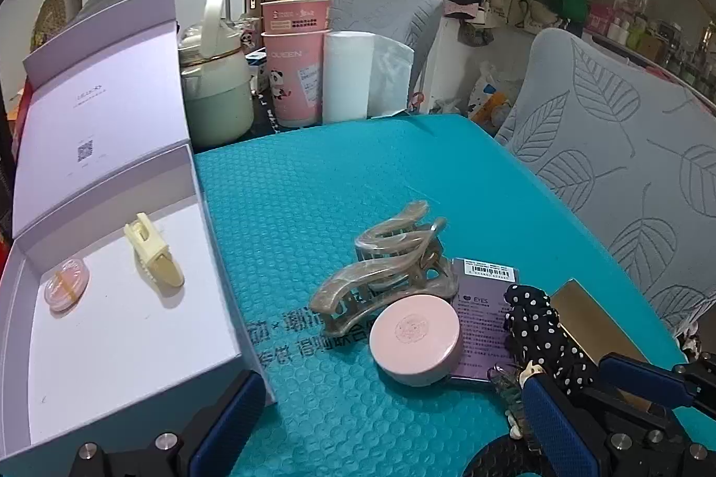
Quick one: the round pink compact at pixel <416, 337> narrower than 8.7 centimetres?
(A) Yes (B) No
=> (A) Yes
How far should the round pink compact at pixel <416, 337> move left/right, up/down and forward/back, in the camera's frame, to reach where the purple card at pixel <480, 306> is?
(A) left by 4.3 centimetres; up by 1.3 centimetres; forward by 3.4 centimetres (B) right by 4.3 centimetres; up by 1.3 centimetres; forward by 3.4 centimetres
=> (B) right by 4.3 centimetres; up by 1.3 centimetres; forward by 3.4 centimetres
